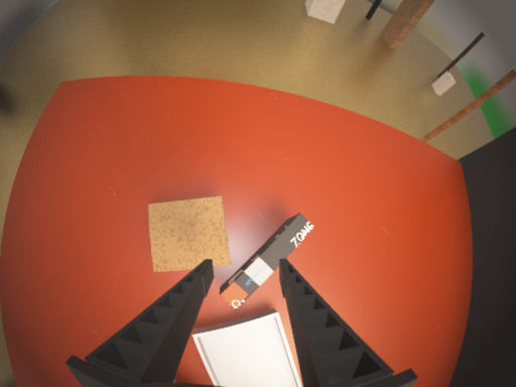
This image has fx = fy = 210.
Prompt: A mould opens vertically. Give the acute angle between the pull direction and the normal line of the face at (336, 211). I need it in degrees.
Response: 0

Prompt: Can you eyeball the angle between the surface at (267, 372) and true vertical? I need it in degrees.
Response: 90

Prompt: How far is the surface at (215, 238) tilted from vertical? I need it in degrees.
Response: 90

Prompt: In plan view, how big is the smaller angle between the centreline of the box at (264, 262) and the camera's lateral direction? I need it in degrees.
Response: 46

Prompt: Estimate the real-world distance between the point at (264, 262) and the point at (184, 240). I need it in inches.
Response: 3

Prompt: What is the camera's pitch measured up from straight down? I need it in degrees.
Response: 19

